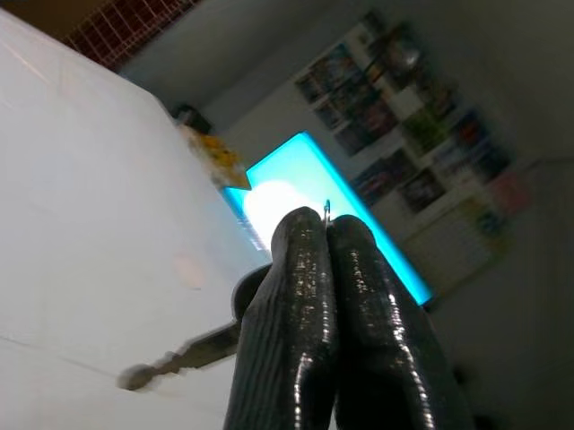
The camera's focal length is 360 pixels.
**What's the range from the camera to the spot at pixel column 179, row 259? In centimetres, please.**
41.6cm

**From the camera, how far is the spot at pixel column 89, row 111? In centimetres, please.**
48.0cm

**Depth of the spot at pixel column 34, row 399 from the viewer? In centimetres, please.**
17.9cm

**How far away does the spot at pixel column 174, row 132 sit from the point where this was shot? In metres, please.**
0.780m

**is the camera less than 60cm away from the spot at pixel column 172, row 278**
yep

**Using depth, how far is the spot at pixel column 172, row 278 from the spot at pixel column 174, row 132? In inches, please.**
19.2in

